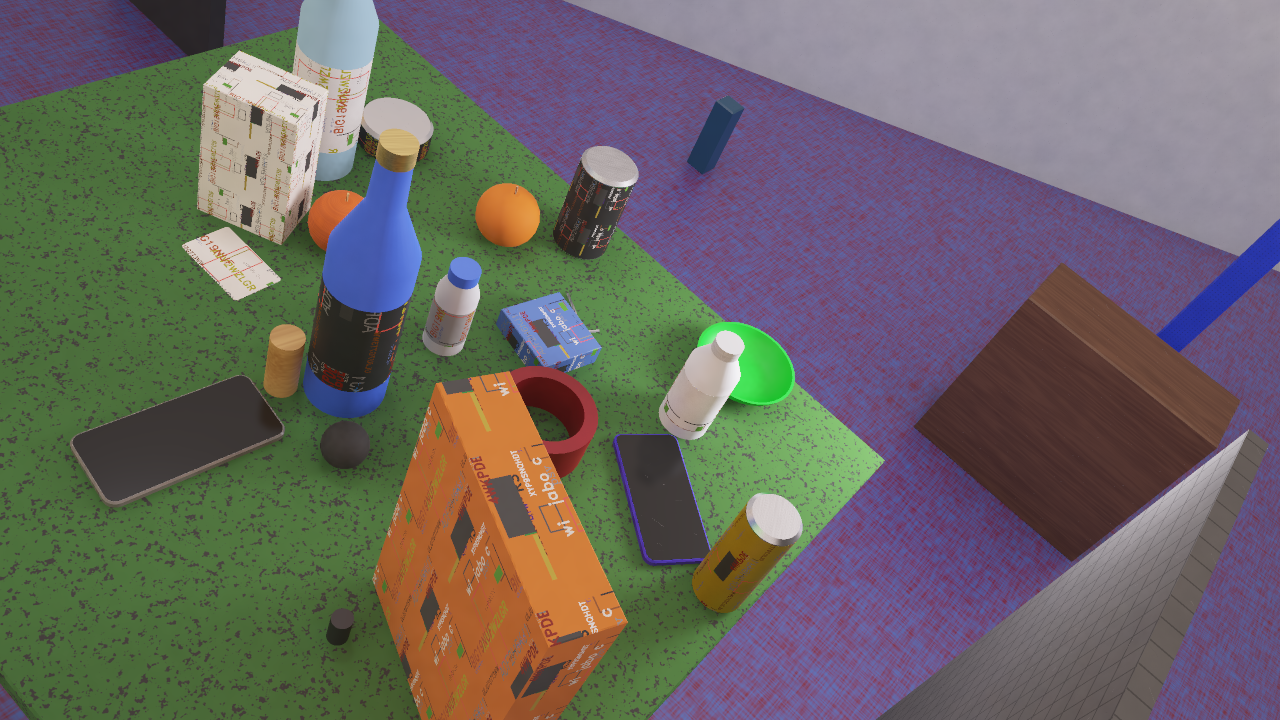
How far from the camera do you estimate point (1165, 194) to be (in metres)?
3.677

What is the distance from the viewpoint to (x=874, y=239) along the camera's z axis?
122.96 inches

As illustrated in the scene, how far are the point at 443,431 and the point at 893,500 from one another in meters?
1.940

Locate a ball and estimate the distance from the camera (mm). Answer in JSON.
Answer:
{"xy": [345, 444], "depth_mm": 918}

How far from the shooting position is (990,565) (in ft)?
8.038

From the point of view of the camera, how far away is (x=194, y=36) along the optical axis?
255.8cm

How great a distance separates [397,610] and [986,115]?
3.166 metres

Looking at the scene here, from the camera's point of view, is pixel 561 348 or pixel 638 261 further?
pixel 638 261

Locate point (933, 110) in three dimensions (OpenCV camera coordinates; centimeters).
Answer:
(97.8, -83.1, 352.9)

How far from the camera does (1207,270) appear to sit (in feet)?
12.106

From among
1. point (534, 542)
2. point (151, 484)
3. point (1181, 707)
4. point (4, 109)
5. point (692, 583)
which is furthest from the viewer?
point (1181, 707)

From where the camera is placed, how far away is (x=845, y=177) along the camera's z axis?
10.767 feet

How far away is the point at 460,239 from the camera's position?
3.877 ft

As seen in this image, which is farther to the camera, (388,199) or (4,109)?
(4,109)

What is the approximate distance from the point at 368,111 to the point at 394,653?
641 millimetres

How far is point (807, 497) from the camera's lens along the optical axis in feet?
3.655

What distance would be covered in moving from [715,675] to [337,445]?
4.240 ft

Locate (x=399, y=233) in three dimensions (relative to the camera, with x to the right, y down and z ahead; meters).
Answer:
(-0.191, -0.100, 0.840)
